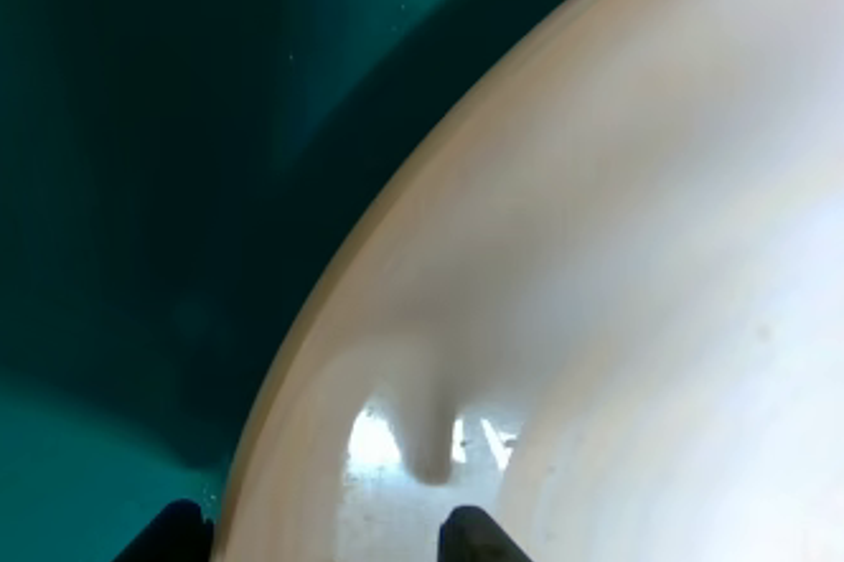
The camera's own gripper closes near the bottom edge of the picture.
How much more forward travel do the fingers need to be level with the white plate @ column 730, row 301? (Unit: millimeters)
~15 mm
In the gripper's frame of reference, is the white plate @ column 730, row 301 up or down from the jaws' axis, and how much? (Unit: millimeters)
up: 24 mm
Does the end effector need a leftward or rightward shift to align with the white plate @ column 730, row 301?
right
